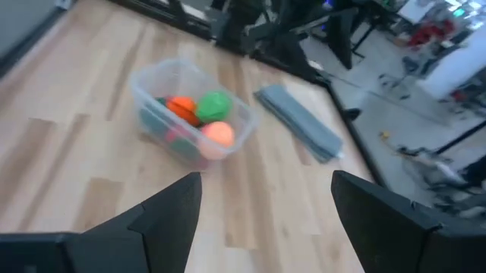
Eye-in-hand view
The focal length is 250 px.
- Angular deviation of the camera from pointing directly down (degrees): 50
